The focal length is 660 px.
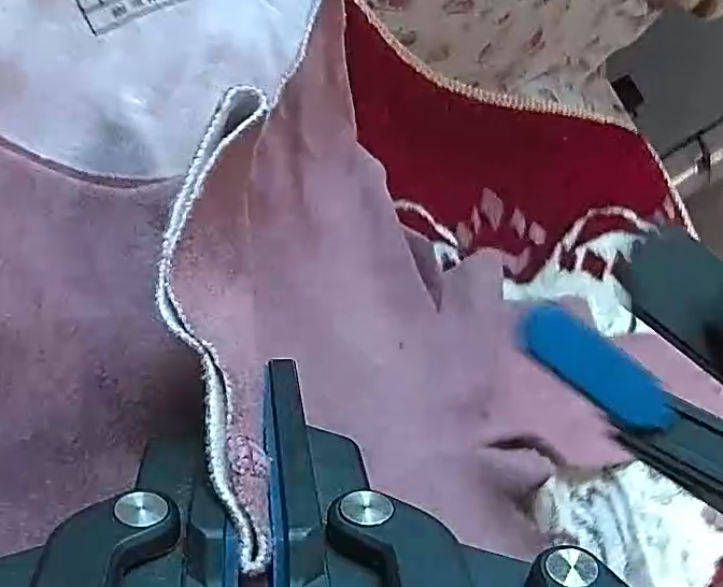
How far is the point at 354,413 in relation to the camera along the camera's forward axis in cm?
20.2

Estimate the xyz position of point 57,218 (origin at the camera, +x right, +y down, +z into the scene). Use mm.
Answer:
(-61, -15, 123)

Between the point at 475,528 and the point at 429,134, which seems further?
the point at 429,134

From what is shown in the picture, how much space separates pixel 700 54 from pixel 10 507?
117.1cm

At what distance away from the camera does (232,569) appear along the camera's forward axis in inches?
2.98

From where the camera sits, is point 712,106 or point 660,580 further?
point 712,106

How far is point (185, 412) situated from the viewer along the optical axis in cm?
14.2

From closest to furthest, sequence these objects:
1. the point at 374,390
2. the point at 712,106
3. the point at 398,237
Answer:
the point at 374,390 → the point at 398,237 → the point at 712,106

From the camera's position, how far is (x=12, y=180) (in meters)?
0.113

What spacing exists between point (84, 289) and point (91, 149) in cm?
3.1

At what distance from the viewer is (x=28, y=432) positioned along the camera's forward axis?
0.345 ft

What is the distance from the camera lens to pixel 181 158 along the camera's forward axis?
15.8 centimetres

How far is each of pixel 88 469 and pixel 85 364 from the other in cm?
2.1

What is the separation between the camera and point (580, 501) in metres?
0.359

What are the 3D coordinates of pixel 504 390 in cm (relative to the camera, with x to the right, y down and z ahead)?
(6.7, 4.5, 30.1)

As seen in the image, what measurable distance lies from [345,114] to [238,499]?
0.663 feet

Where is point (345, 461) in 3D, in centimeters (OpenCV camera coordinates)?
(-0.2, 2.5, 9.8)

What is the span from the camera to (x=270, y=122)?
0.190 meters

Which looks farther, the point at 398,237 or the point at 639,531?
the point at 639,531

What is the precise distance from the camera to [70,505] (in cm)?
10.7

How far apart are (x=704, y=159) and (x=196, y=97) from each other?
1224 millimetres

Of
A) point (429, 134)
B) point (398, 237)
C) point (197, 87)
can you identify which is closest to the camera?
point (197, 87)

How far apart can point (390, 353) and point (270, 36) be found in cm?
11.8
